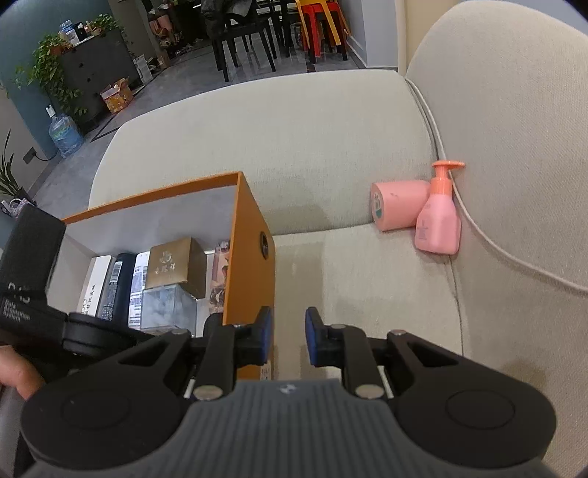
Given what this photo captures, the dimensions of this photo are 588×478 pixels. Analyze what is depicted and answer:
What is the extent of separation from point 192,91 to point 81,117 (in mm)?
1522

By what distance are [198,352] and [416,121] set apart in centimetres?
38.9

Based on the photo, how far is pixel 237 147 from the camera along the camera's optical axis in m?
0.371

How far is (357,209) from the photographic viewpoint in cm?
36.1

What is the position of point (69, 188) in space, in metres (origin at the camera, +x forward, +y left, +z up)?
(1.702, 1.858, 0.502)

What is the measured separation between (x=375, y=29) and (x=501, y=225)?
1738mm

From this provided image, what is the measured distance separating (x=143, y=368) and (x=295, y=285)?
264 mm

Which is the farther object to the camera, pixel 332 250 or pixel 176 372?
pixel 332 250

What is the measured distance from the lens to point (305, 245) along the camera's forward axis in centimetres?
35.1

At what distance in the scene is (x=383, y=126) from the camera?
33.9cm

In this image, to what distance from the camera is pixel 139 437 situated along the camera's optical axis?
3.8cm

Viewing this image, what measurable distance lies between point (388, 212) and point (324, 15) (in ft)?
7.256

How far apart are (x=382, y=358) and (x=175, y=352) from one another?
0.066m

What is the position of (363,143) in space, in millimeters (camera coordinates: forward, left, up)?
(337, -95, 138)

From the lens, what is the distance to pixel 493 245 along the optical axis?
22.1 centimetres

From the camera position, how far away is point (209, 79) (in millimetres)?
2323

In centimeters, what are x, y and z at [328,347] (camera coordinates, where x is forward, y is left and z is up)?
(8.9, -1.3, -3.4)

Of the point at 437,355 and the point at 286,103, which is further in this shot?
the point at 286,103

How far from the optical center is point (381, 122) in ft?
1.117

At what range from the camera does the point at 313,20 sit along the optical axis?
159.4cm

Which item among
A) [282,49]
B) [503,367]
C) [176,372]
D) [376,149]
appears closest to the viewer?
[176,372]

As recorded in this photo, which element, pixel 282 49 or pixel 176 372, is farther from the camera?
pixel 282 49

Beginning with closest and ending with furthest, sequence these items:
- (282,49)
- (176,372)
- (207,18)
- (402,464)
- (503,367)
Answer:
1. (402,464)
2. (176,372)
3. (503,367)
4. (207,18)
5. (282,49)
